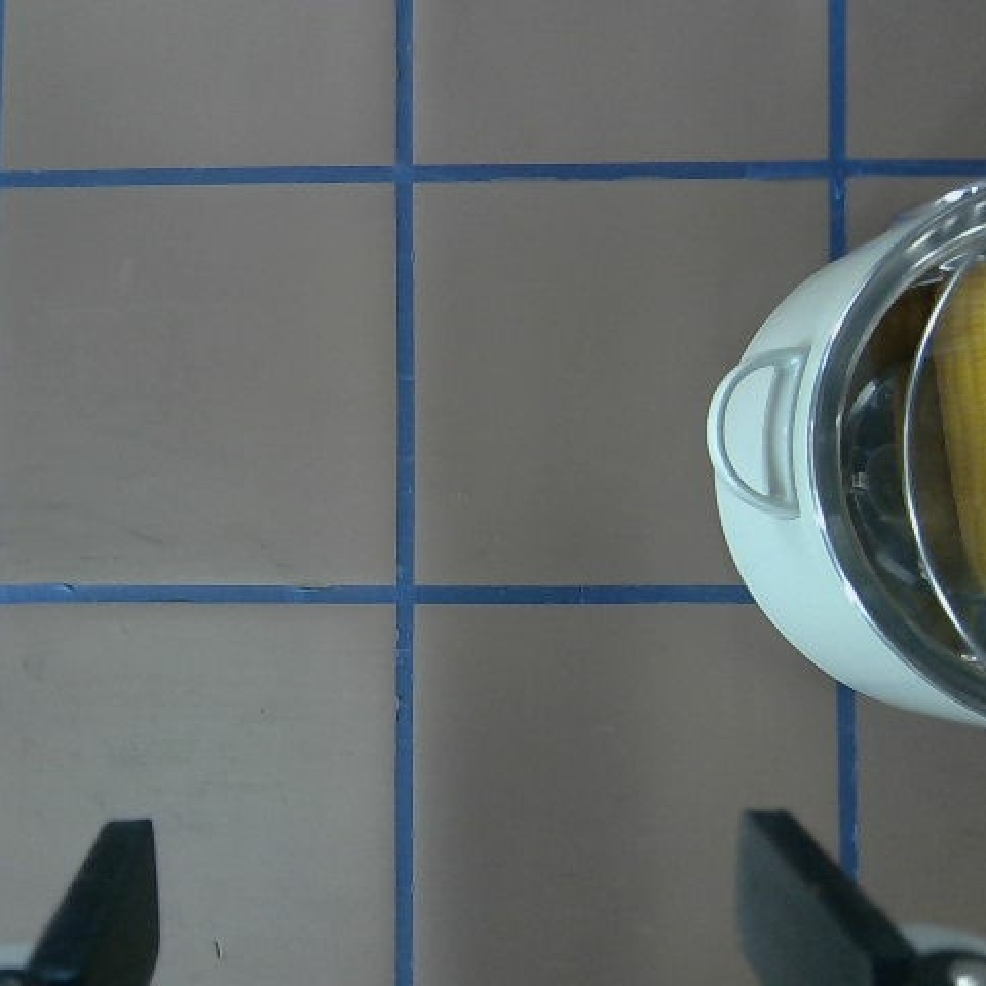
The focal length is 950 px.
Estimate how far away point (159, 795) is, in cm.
52.7
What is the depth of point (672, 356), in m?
0.530
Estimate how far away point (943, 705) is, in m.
0.416
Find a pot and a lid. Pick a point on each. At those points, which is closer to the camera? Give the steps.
Pot: pixel (804, 420), depth ~ 40.3 cm
Lid: pixel (960, 389), depth ~ 44.9 cm
Compare the depths: 40.3 < 44.9
Closer: pot
